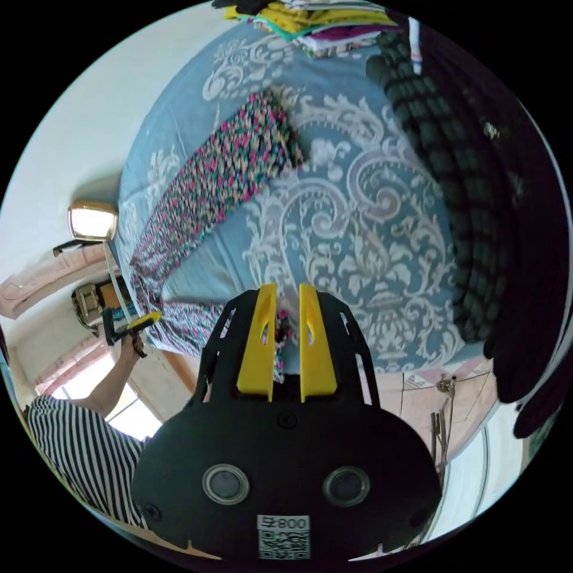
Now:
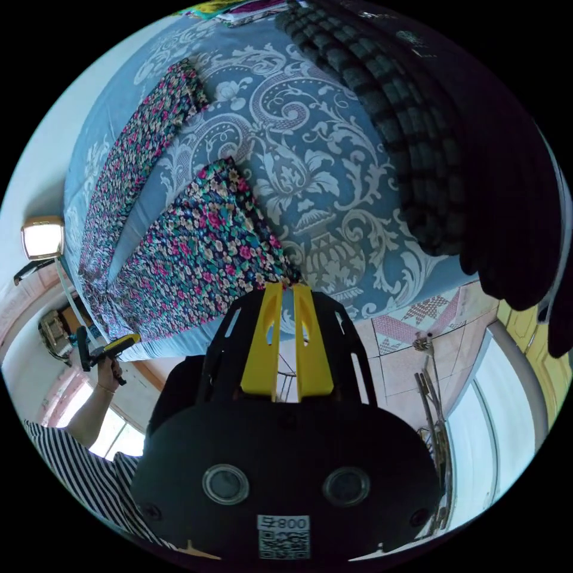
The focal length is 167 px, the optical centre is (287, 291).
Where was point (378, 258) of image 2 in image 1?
[425, 333]
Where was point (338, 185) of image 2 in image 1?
[410, 277]
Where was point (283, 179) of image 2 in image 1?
[367, 262]
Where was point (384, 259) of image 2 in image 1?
[429, 335]
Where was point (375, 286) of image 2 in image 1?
[417, 353]
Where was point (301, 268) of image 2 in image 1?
[365, 332]
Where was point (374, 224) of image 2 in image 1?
[429, 310]
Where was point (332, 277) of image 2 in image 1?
[387, 342]
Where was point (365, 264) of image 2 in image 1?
[414, 336]
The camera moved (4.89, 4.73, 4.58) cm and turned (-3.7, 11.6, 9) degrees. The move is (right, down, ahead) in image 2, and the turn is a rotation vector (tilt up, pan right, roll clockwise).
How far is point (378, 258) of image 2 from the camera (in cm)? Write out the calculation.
In image 1: (425, 333)
Lens distortion: too large to triangulate
Estimated depth ~ 14.1 cm
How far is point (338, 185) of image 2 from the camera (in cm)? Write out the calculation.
In image 1: (410, 277)
Lens distortion: too large to triangulate
Estimated depth ~ 12.2 cm
